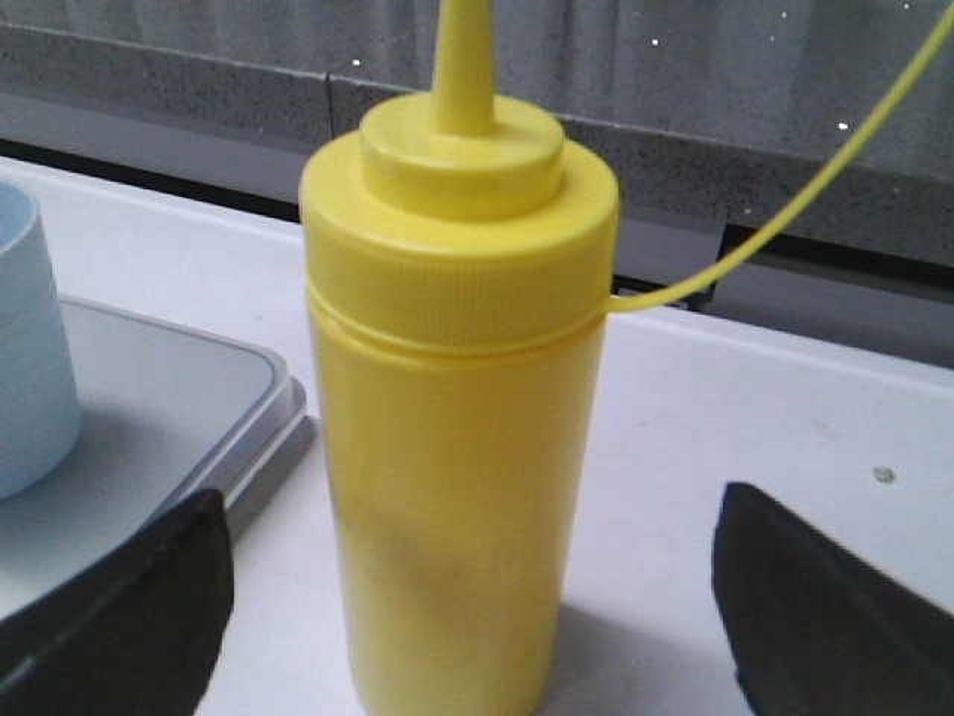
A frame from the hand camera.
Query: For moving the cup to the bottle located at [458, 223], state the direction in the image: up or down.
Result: up
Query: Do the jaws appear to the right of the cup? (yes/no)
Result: yes
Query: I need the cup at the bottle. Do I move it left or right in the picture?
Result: right
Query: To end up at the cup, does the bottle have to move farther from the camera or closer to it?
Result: farther
